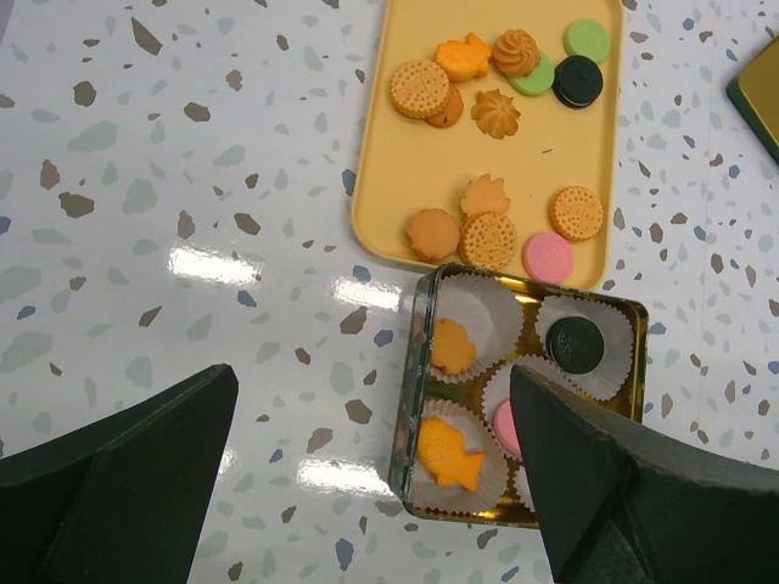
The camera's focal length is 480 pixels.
Prompt: Give the position of the orange fish cookie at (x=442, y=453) in the camera frame (x forward, y right, z down), in metres.
Response: (0.336, 0.032, 0.112)

